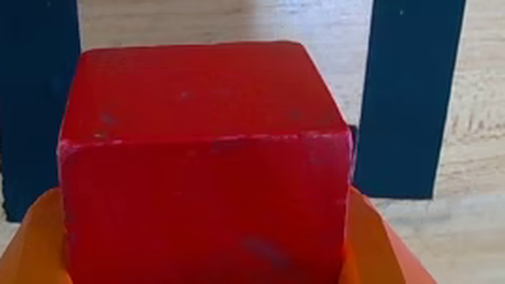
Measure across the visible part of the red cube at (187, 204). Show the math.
Actual size ≈ 3.9 cm
Edges: (66, 210), (346, 197)
Size in pixels = √((346 - 66)² + (210 - 197)²) = 280 px
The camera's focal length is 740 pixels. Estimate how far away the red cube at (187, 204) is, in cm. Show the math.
Distance from the camera = focal length · actual size / size in pixels = 740 · 3.9 / 280 = 10.3 cm
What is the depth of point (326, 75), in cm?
16.1
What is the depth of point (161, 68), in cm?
12.1
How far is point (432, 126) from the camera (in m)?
0.168
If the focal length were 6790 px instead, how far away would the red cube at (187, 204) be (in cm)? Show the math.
Distance from the camera = focal length · actual size / size in pixels = 6790 · 3.9 / 280 = 94.6 cm
